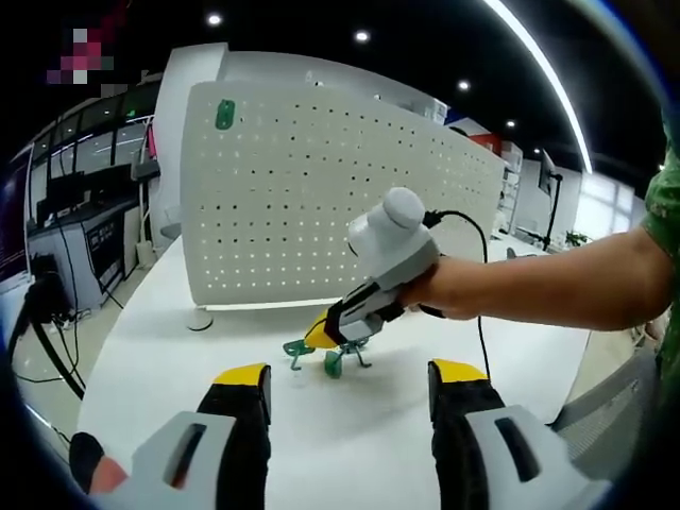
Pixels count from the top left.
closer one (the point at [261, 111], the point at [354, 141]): point at [261, 111]
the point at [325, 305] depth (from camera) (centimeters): 41.0
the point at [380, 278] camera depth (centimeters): 19.1
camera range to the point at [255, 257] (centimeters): 33.5
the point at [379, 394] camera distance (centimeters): 24.0
